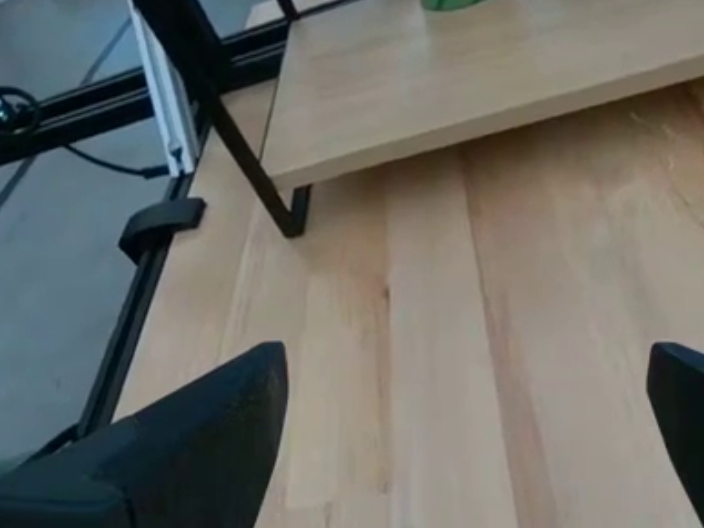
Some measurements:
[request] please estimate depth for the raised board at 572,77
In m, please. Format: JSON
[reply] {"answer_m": 0.294}
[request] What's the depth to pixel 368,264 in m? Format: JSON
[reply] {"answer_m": 0.320}
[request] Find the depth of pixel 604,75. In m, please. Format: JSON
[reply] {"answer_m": 0.285}
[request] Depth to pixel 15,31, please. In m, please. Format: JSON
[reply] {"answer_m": 3.885}
